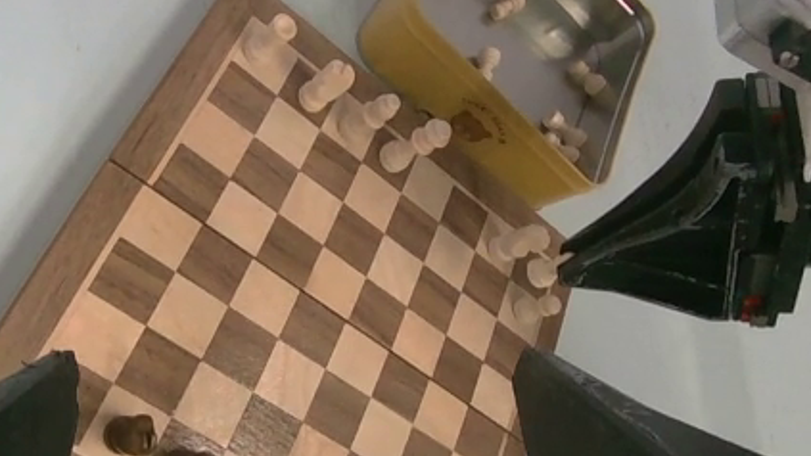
The board at (286, 299): nearer than 40 centimetres to the end effector's fingertips?
Answer:
Yes.
